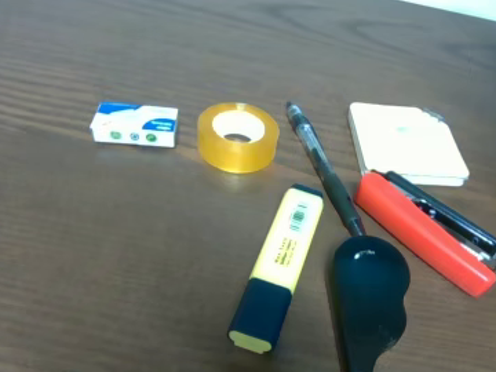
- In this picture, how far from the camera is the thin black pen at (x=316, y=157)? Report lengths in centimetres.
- approx. 31.5 cm
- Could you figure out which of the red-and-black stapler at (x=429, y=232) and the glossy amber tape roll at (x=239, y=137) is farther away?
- the glossy amber tape roll
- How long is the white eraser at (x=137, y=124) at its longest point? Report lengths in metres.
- approx. 0.054 m
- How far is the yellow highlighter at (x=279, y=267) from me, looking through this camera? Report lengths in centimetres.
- approx. 24.1 cm
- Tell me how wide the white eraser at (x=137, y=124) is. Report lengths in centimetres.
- approx. 2.8 cm
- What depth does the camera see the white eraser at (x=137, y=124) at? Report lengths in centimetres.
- approx. 29.3 cm
